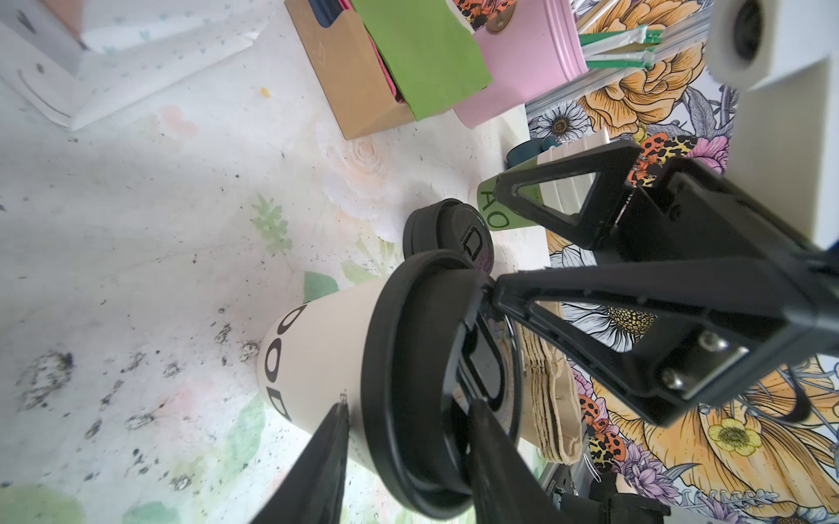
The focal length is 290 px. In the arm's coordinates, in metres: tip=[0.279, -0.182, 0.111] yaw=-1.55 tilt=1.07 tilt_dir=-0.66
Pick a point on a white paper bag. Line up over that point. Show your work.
White paper bag: at (88, 60)
Going straight down, the gripper lands at: (406, 422)
Error right in the image: about -0.089 m
Error up in the image: about 0.103 m
Image right, in the arm's axes = (cos(yaw), sin(yaw)) = (cos(-1.55), sin(-1.55)) = (0.021, -1.000)
Image up, in the arm's axes = (-sin(yaw), cos(yaw)) = (1.000, 0.021)
Move = error right * image right + error up * image up = -0.089 * (0.021, -1.000) + 0.103 * (1.000, 0.021) = (0.101, 0.091) m
New position = tip + move = (0.279, -0.182) + (0.101, 0.091) = (0.380, -0.091) m
Length of the move = sqrt(0.101^2 + 0.091^2) = 0.136 m
Lined up already (within 0.02 m)? 0.136 >= 0.02, so no
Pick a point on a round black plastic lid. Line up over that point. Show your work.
Round black plastic lid: at (447, 224)
Going straight down, the gripper lands at: (406, 422)
Error right in the image: about 0.128 m
Error up in the image: about 0.116 m
Image right, in the arm's axes = (cos(yaw), sin(yaw)) = (cos(-1.55), sin(-1.55)) = (0.021, -1.000)
Image up, in the arm's axes = (-sin(yaw), cos(yaw)) = (1.000, 0.021)
Move = error right * image right + error up * image up = 0.128 * (0.021, -1.000) + 0.116 * (1.000, 0.021) = (0.119, -0.126) m
New position = tip + move = (0.279, -0.182) + (0.119, -0.126) = (0.398, -0.308) m
Length of the move = sqrt(0.119^2 + (-0.126)^2) = 0.173 m
Lined up already (within 0.02 m)? 0.173 >= 0.02, so no
